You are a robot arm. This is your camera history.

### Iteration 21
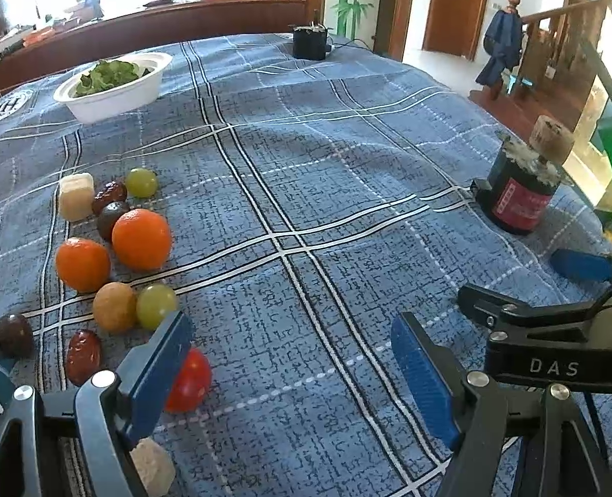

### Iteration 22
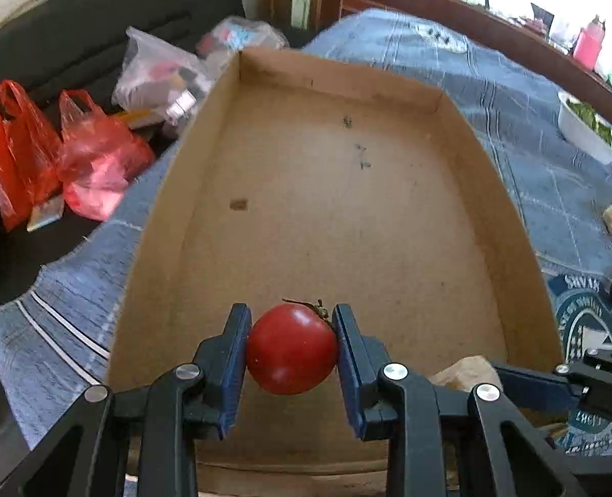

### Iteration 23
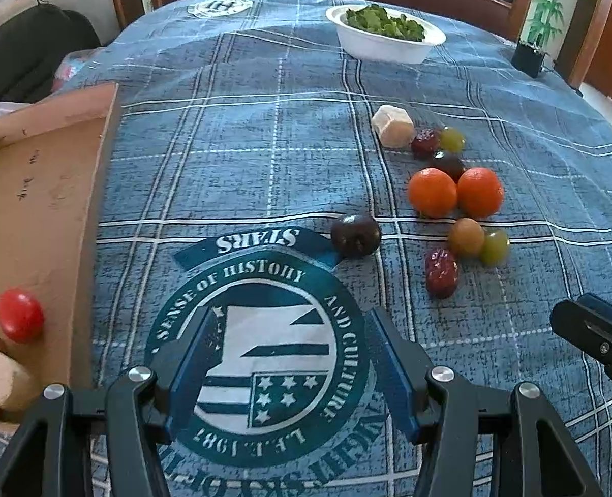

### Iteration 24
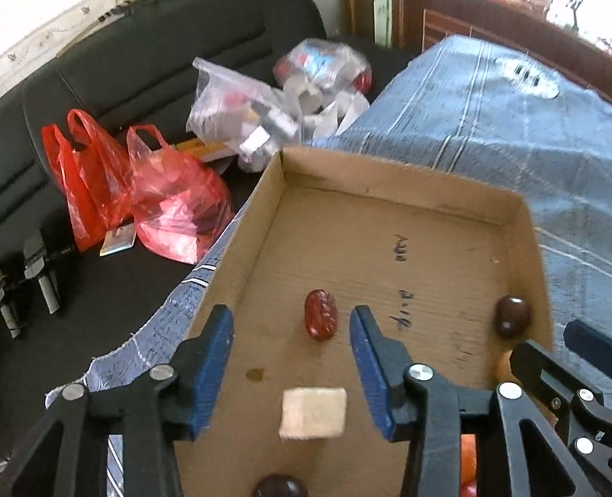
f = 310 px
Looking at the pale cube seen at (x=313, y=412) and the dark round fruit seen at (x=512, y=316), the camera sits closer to the pale cube.
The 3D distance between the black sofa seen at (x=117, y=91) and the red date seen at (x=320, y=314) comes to 850 mm.
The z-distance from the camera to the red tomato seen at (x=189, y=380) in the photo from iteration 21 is 112 mm.
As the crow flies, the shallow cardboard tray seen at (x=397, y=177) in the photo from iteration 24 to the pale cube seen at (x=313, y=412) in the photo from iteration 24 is 171 mm.
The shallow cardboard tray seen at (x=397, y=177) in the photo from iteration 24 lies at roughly 224 mm from the camera.
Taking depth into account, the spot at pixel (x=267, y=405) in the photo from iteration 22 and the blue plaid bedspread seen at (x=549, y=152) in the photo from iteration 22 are 411 mm apart.
